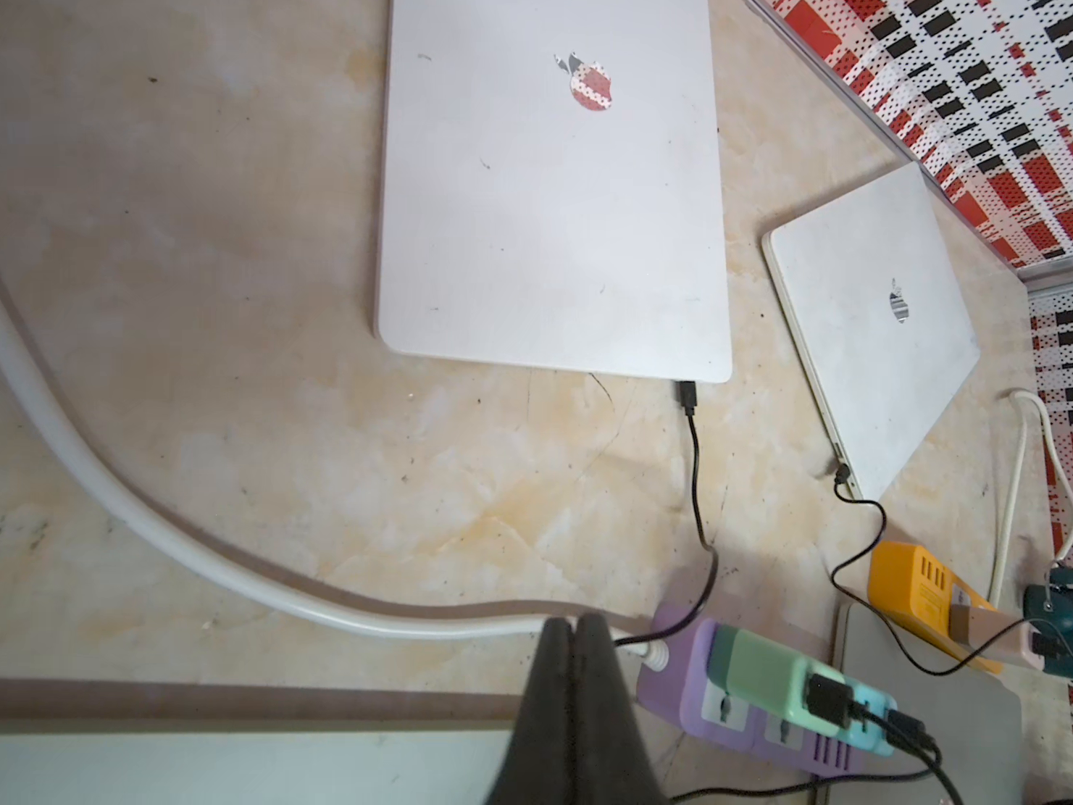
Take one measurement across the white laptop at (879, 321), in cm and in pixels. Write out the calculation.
Physical span ≈ 21.1 cm
Opposite edges: (837, 198), (921, 441)
Span in the image = √((921 - 837)² + (441 - 198)²) = 257 px
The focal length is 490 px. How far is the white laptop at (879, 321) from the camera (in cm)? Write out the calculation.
Depth = focal length · physical span / span in the image = 490 · 21.1 / 257 = 40.2 cm
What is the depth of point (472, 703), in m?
0.21
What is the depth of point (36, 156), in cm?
15.9
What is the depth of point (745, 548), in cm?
31.1
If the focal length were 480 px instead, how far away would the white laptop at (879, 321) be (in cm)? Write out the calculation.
Depth = focal length · physical span / span in the image = 480 · 21.1 / 257 = 39.4 cm
